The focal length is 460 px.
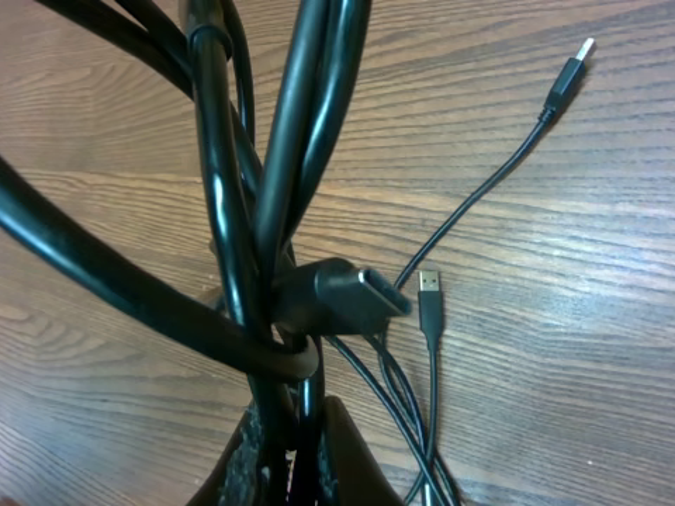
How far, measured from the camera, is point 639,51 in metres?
0.27

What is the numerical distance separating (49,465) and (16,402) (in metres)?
0.09

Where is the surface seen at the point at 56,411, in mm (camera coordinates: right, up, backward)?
(-279, -157, -435)

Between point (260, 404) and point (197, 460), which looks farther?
point (197, 460)

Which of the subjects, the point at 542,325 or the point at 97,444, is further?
the point at 97,444

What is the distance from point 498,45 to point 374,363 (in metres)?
0.23

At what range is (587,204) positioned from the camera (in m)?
0.27

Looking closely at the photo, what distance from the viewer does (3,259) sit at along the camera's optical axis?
0.52 meters

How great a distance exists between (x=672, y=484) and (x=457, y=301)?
0.14 meters

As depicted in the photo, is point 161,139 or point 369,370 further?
point 161,139

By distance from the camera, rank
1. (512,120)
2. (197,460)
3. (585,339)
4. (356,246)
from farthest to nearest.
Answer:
(197,460) → (356,246) → (512,120) → (585,339)

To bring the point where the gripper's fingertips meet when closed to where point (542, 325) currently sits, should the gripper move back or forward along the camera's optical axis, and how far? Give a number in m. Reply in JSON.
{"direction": "forward", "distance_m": 0.174}

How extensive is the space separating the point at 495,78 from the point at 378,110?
0.264 feet

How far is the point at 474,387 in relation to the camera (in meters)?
0.28

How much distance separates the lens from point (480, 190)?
29.3 cm

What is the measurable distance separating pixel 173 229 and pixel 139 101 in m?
0.15

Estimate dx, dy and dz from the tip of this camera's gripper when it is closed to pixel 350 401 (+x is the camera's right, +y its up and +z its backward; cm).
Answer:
(1.4, -6.6, -21.5)

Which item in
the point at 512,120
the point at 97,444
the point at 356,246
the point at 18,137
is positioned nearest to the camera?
the point at 512,120

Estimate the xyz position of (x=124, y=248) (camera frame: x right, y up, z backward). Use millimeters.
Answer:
(-206, 5, -428)

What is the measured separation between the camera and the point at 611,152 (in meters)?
0.27

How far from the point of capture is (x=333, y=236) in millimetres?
334

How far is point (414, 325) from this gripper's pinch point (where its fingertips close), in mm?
212

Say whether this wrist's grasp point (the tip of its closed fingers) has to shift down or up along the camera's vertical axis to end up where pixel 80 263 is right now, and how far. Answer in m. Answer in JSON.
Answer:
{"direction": "up", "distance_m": 0.033}

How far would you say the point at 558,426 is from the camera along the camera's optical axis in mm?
257

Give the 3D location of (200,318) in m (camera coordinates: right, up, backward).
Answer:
(-0.020, -0.009, -0.064)

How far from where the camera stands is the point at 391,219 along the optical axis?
0.32 m

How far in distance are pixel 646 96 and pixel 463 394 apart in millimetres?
200
